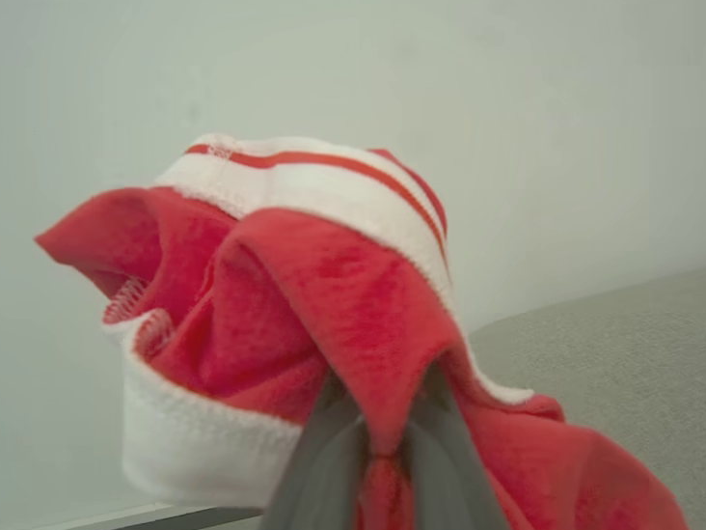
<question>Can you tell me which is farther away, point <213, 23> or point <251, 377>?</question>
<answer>point <213, 23></answer>
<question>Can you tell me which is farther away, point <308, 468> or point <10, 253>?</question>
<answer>point <10, 253></answer>
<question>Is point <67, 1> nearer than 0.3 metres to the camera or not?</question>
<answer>No</answer>
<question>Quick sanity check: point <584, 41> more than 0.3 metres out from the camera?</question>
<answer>Yes</answer>
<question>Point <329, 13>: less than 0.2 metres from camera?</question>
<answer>No</answer>
